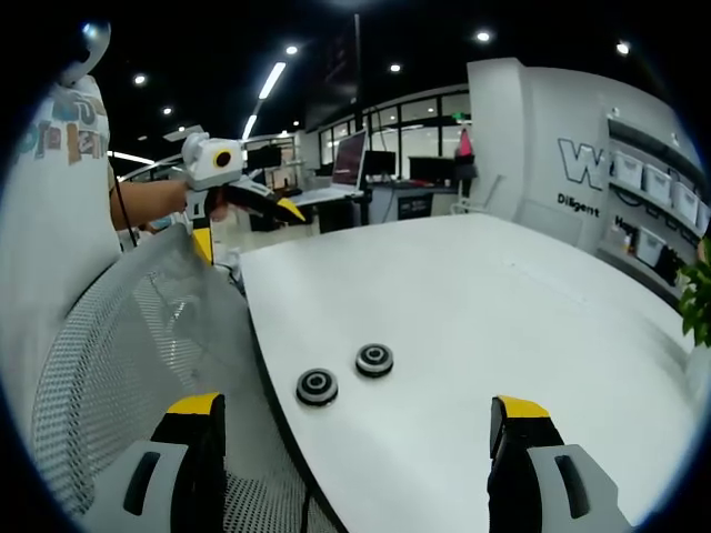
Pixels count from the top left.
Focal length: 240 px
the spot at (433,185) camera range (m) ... 2.225
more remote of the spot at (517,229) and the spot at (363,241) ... spot at (517,229)
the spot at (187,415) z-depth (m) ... 0.068
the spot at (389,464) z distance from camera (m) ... 0.155
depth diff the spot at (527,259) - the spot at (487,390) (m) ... 0.330
